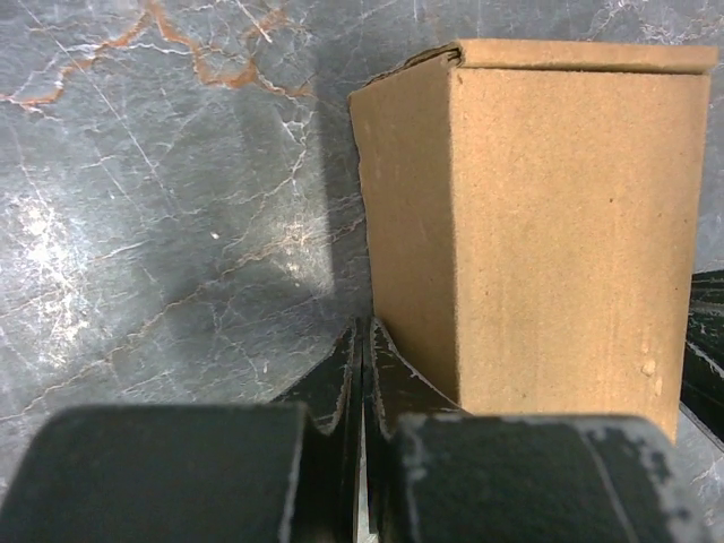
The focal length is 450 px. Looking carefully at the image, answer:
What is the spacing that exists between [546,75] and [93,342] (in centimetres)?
13.5

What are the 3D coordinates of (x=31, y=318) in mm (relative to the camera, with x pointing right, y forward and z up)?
(-87, 113, -12)

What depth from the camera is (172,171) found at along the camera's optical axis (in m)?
0.120

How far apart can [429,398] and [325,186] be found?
0.261 feet

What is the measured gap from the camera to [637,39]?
0.593 ft

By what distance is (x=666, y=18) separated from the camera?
0.609ft

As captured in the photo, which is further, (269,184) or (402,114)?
(269,184)

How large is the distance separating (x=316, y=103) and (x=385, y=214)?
4.0cm

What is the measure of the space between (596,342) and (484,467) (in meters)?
0.111

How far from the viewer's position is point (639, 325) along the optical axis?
0.134 metres

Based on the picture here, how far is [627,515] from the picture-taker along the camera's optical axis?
2.9 centimetres

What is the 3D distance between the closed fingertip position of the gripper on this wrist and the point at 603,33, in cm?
15.0

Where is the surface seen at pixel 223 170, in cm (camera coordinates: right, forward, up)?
(-4.1, 12.6, 2.9)

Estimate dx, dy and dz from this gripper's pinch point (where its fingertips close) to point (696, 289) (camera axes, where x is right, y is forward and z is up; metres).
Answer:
(0.117, 0.005, 0.014)

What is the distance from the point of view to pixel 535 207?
0.354 ft

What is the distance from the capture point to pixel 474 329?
107 millimetres

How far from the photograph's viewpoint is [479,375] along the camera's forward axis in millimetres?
110

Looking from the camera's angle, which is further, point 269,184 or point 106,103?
point 269,184

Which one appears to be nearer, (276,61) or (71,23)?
(71,23)

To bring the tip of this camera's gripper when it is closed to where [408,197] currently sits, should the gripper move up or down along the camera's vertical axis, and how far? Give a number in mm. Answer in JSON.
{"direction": "up", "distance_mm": 39}

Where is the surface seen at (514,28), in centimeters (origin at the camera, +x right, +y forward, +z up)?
(5.1, 15.6, 8.7)

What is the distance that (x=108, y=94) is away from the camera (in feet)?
0.364

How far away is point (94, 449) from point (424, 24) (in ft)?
0.489

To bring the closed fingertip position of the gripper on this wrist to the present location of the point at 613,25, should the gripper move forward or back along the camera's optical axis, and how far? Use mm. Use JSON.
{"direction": "forward", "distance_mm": 25}
